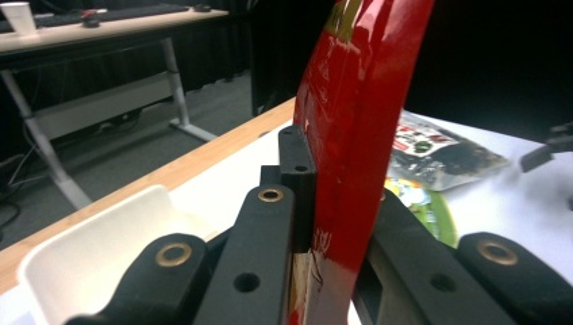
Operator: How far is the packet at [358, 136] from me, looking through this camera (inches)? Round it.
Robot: Maybe 2 inches.
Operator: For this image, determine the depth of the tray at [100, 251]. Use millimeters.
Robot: I'd say 261 millimeters.
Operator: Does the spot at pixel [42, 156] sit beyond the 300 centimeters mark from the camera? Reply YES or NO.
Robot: NO
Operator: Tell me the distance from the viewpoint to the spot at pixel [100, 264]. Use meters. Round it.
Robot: About 0.26 meters from the camera.
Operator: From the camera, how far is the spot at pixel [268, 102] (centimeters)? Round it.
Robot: 172 centimeters, roughly.
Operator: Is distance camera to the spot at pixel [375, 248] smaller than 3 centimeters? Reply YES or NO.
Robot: NO
